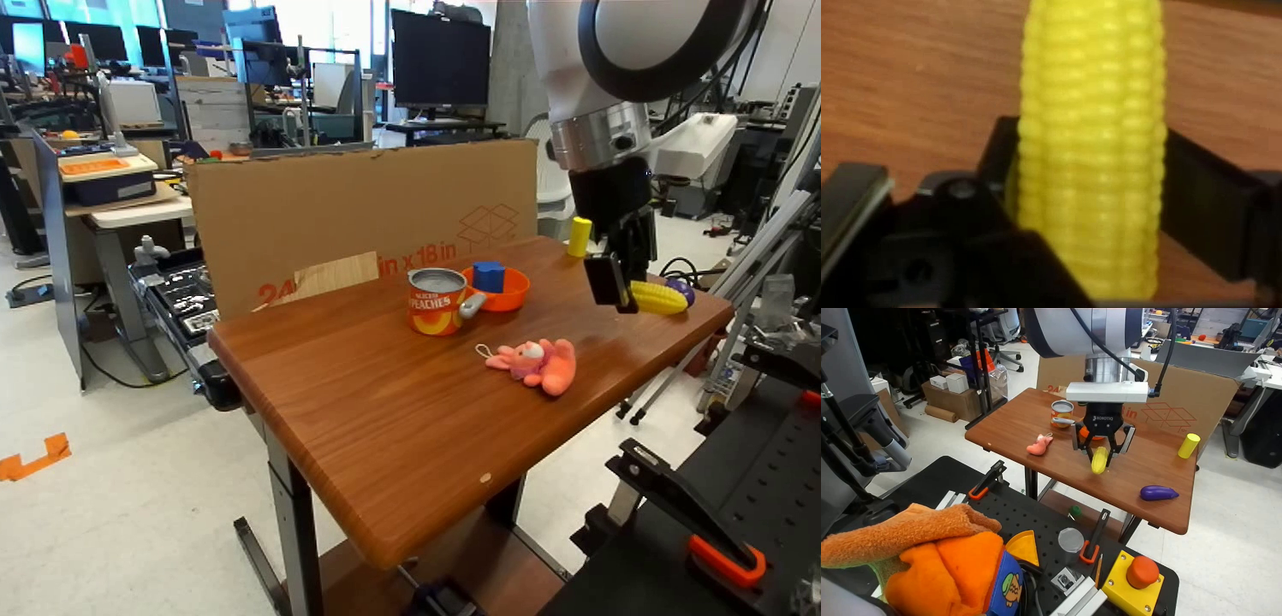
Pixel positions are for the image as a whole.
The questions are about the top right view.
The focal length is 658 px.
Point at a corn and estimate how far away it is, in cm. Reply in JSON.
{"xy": [1092, 114], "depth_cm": 14.3}
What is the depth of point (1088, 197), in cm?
14.2
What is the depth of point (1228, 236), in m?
0.10
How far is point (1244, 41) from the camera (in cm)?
20.2
